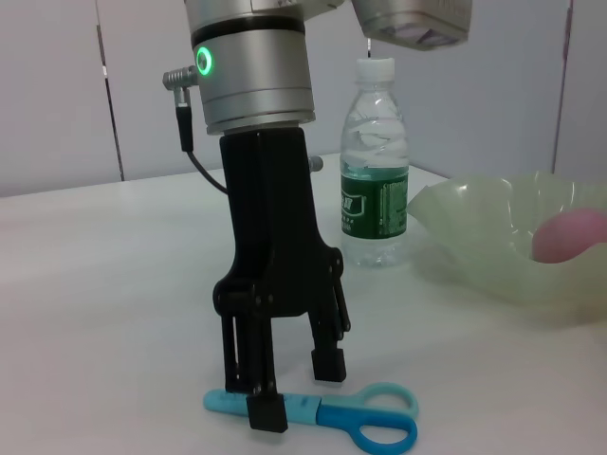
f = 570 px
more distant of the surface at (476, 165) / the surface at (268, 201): surface at (476, 165)
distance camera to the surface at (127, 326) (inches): 17.0
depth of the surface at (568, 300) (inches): 17.6
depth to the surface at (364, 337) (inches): 16.0
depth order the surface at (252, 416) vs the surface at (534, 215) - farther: surface at (534, 215)
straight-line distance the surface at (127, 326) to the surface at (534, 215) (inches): 15.2
